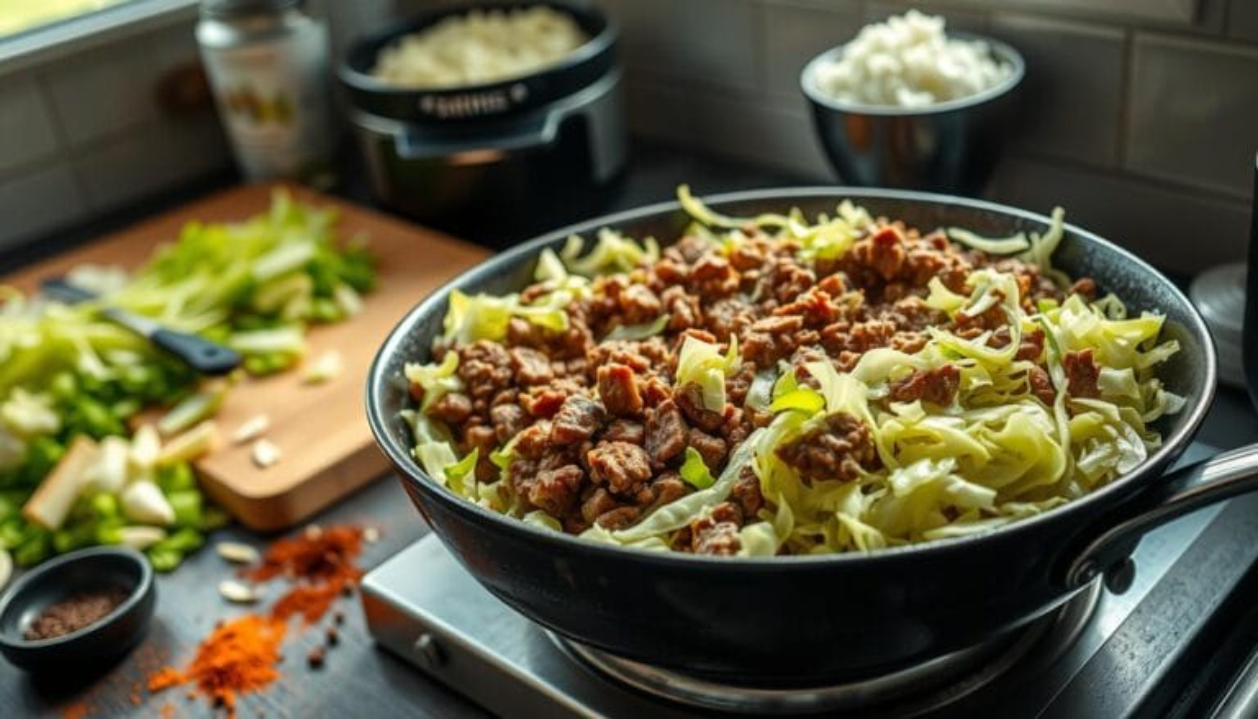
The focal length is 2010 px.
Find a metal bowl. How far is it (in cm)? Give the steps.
Position in the image: (916, 133)
Opposite edges: (819, 136), (1014, 123)
Apparent size = √((1014 − 819)² + (136 − 123)²) = 195 px
Physical size ≈ 10.9 cm
Distance from the camera = focal length × physical size / apparent size = 2010 × 10.9 / 195 = 112.4 cm
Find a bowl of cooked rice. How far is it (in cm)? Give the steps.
Position in the image: (914, 105)
Opposite edges: (810, 104), (1014, 107)
Apparent size = √((1014 − 810)² + (107 − 104)²) = 204 px
Physical size ≈ 11.5 cm
Distance from the camera = focal length × physical size / apparent size = 2010 × 11.5 / 204 = 113.3 cm
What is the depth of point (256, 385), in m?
1.175
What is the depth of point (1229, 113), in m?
1.088
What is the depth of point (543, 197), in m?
1.277
